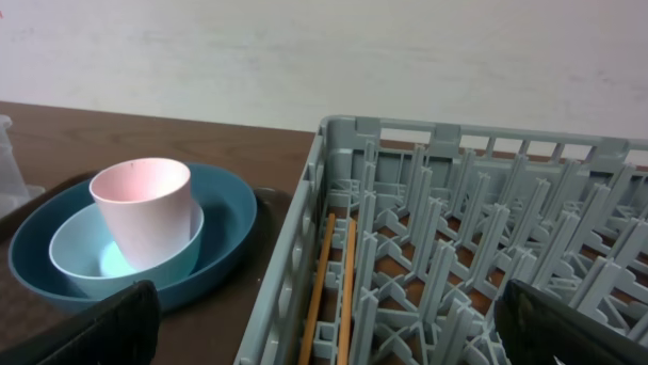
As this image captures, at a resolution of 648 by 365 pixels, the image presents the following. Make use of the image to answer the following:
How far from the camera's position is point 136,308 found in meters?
0.08

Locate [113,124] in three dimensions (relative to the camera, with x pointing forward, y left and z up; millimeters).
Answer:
(621, 381, 105)

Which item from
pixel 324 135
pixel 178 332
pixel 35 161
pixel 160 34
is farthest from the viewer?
pixel 160 34

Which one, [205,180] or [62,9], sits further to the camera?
[62,9]

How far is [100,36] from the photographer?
0.60 metres

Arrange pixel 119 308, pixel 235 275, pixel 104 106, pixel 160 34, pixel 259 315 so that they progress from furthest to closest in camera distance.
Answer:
pixel 104 106
pixel 160 34
pixel 235 275
pixel 259 315
pixel 119 308

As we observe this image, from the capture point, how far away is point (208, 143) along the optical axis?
567 mm

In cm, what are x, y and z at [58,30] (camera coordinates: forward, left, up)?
(60.7, 47.1, 26.9)

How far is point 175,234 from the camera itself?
0.29 m

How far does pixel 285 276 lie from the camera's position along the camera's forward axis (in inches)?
8.08

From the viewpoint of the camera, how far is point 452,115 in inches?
22.45

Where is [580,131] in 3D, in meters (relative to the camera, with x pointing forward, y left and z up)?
(0.550, -0.410, 0.081)

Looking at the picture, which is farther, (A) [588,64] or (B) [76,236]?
(A) [588,64]

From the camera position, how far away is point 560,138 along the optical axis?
390 mm

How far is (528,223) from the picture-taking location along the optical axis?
0.36m

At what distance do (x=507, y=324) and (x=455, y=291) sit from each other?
21.5cm

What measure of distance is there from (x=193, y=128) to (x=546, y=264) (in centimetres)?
56.1

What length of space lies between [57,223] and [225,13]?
15.57 inches

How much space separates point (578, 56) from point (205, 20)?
1.875 feet

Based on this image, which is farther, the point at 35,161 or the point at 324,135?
the point at 35,161

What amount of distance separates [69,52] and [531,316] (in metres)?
0.79

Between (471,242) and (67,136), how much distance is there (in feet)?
2.09

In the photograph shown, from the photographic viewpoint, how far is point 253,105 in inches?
24.31
